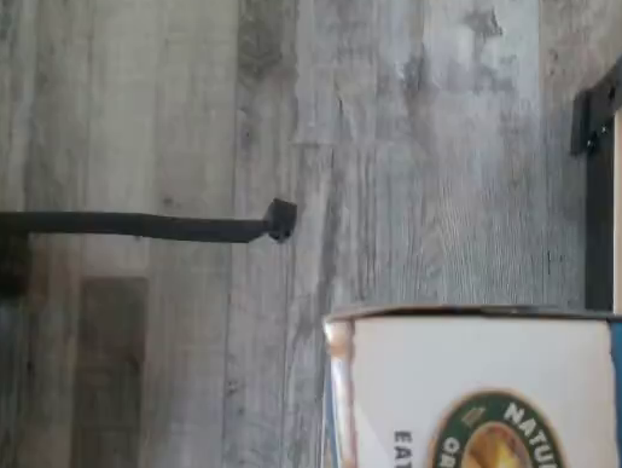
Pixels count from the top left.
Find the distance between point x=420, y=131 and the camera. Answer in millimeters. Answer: approximately 591 mm
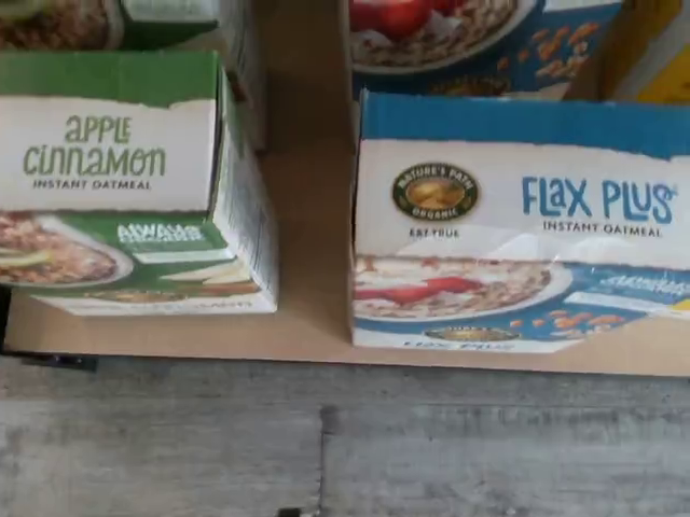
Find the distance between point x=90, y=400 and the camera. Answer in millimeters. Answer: approximately 490 mm
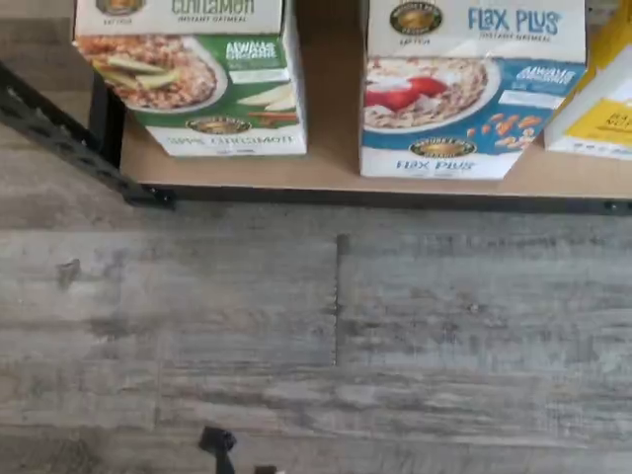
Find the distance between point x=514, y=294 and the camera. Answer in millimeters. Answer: approximately 593 mm
